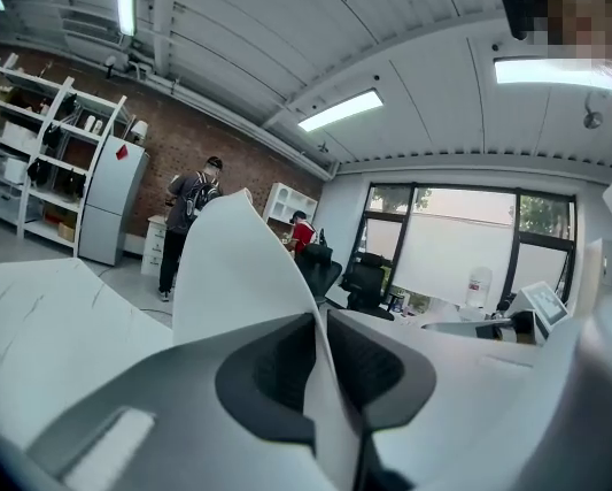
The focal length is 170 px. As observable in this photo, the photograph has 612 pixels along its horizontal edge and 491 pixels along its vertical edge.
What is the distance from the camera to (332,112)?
1536 millimetres

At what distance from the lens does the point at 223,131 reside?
7.777 ft

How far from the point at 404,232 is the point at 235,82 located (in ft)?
11.255

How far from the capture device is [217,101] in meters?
2.189

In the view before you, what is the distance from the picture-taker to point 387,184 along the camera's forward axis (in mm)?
2940

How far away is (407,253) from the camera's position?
254.9 cm

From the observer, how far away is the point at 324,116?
1650 mm

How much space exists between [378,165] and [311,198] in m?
1.606

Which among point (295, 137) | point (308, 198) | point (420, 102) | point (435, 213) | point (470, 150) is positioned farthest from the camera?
point (308, 198)

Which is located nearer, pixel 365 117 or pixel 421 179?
pixel 365 117

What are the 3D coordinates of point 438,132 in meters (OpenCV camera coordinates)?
(1.668, -1.405, 1.572)

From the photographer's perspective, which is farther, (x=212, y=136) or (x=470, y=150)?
(x=212, y=136)

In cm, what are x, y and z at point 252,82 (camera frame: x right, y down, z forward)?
(-72.3, -204.0, 161.0)

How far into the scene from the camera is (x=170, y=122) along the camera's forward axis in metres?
1.855

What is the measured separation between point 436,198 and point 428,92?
1647 mm

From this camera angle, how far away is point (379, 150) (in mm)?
2477

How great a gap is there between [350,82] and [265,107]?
4.738 feet

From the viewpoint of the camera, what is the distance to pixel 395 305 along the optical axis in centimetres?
233.6

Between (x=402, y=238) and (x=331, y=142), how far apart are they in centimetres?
207.1

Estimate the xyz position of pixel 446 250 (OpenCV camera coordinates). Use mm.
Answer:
(2046, 106, 2103)

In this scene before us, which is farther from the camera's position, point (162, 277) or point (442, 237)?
point (442, 237)

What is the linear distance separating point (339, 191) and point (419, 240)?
1.882 meters

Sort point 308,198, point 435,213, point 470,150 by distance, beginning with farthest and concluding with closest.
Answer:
1. point 308,198
2. point 435,213
3. point 470,150
